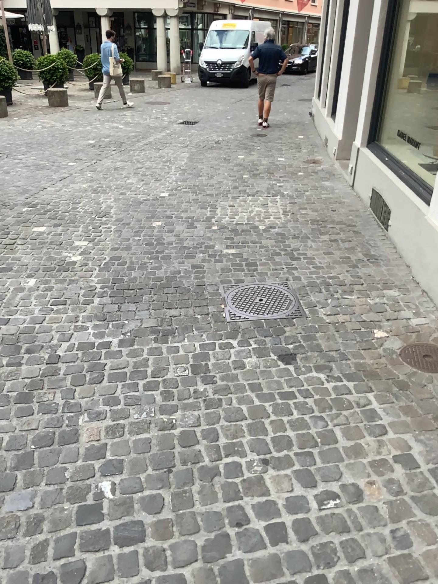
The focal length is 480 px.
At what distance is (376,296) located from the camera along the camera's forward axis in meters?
3.31

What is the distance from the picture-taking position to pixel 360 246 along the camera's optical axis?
410 cm

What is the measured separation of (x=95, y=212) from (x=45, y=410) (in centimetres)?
298

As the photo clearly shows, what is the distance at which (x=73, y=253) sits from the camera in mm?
3986

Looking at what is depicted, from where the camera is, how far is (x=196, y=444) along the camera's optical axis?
2078 millimetres

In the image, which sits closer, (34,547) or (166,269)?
(34,547)

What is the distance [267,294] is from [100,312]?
1.13 m

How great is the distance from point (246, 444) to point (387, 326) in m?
1.35

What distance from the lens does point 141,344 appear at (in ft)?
9.18

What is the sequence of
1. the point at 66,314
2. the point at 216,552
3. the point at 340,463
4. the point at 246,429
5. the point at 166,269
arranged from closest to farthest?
1. the point at 216,552
2. the point at 340,463
3. the point at 246,429
4. the point at 66,314
5. the point at 166,269

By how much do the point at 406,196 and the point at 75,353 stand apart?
2833 mm

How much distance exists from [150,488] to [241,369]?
0.87 meters

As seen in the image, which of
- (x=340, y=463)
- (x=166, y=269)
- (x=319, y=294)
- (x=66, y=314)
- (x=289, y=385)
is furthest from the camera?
(x=166, y=269)

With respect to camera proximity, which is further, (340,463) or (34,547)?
(340,463)

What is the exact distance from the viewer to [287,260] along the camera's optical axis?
3.87m

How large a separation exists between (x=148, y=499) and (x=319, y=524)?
0.63m

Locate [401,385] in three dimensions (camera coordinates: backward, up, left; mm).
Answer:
(-2449, -506, -928)

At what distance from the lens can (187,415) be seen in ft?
7.38

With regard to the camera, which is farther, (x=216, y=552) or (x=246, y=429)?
(x=246, y=429)

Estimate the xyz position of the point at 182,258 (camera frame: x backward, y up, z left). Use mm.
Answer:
(-3918, 225, 288)

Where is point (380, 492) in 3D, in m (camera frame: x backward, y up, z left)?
(-1.85, -0.79, -0.62)

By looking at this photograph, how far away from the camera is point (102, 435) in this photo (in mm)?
2127

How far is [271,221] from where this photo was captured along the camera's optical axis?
466 cm
